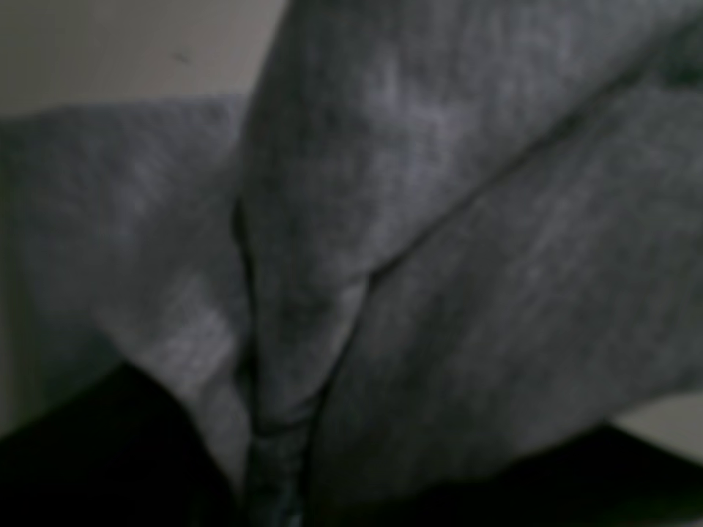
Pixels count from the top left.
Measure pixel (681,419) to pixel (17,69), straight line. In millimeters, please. About 372 mm.
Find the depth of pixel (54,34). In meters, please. Roughly 0.172 m from the viewpoint.
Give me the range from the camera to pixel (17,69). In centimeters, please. Approximately 17.0 cm.
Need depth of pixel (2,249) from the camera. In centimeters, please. Somewhere near 17.5 cm.
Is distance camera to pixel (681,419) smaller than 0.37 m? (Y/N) Y.
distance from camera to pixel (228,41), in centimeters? 18.2 cm, roughly.
